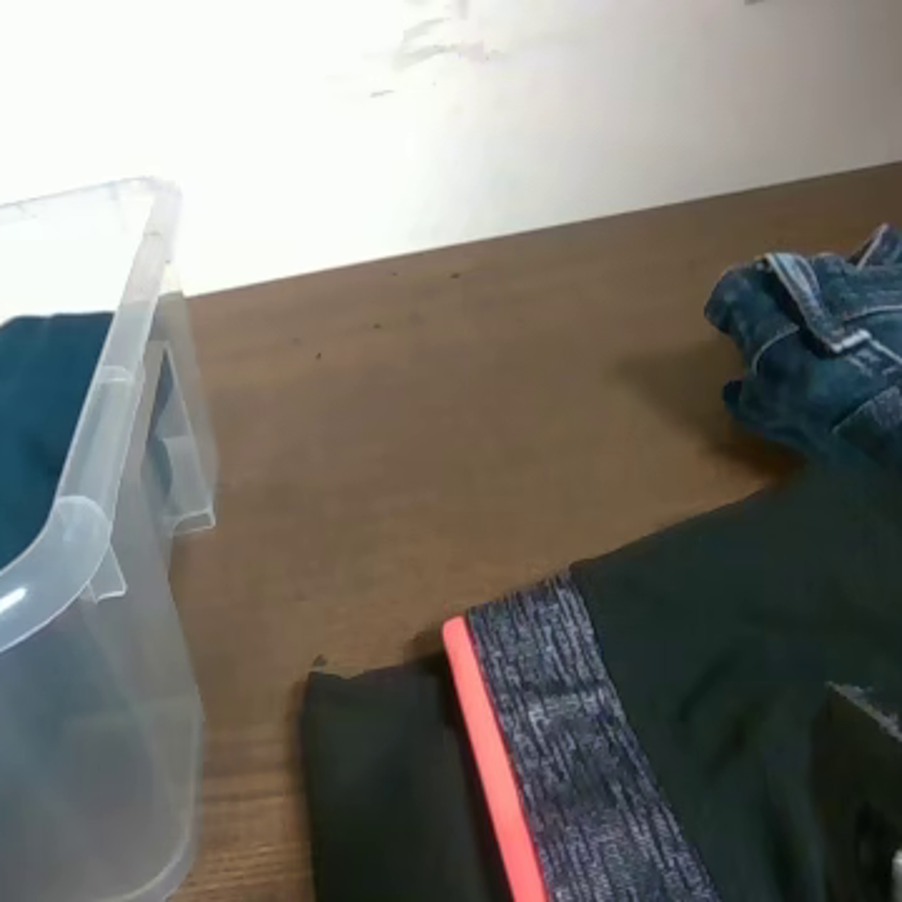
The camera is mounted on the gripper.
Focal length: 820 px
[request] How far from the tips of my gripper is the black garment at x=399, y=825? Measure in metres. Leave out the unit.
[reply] 0.16
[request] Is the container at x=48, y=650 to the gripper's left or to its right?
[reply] left
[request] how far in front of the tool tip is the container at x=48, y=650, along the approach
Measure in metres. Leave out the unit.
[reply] 0.07
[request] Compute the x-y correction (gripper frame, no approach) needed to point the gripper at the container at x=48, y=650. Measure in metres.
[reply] 0.06 to the left and 0.04 down
